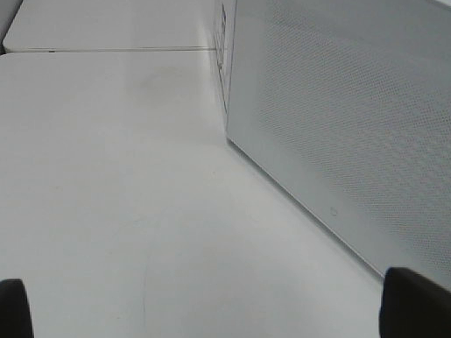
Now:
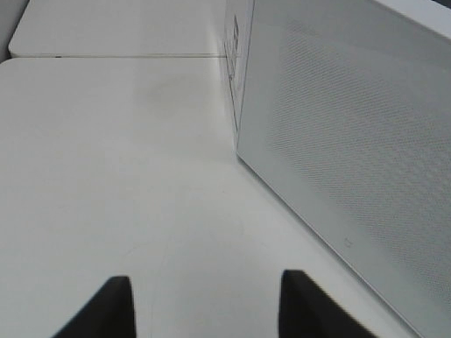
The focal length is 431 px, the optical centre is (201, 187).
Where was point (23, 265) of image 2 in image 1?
[18, 244]
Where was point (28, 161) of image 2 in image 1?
[22, 148]
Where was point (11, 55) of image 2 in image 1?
[6, 50]
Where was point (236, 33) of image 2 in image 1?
[224, 20]
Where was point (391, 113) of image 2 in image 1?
[369, 77]
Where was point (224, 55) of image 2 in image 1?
[214, 48]
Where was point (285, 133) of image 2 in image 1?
[271, 110]
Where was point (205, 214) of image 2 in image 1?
[196, 193]
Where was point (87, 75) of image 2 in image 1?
[80, 68]
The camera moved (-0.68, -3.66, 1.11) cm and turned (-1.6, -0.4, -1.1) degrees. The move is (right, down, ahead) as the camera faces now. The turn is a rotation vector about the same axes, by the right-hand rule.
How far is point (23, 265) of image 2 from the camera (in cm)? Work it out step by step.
In image 1: (18, 244)
Lens distortion: small
Corrected for the turn = (18, 244) rotated by (1.6, 0.4, 1.1) degrees = (21, 228)
Shift in y = 228 - 265 = -37 px
Pixels from centre = 228 - 187 = 41 px
Depth = (focal length * move down - pixels from centre * move ahead) / shift = (431 * (-3.66) - 41 * 1.11) / (-37) = (-1577.46 - 45.51) / (-37) = -1622.97 / (-37) = 43.9 cm
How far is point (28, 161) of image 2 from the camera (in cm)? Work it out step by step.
In image 1: (22, 148)
Lens distortion: small
Corrected for the turn = (22, 148) rotated by (1.6, 0.4, 1.1) degrees = (26, 133)
Shift in y = 133 - 161 = -28 px
Pixels from centre = 133 - 187 = -54 px
Depth = (focal length * move down - pixels from centre * move ahead) / shift = (431 * (-3.66) - (-54) * 1.11) / (-28) = (-1577.46 - (-59.94)) / (-28) = -1517.52 / (-28) = 54.2 cm
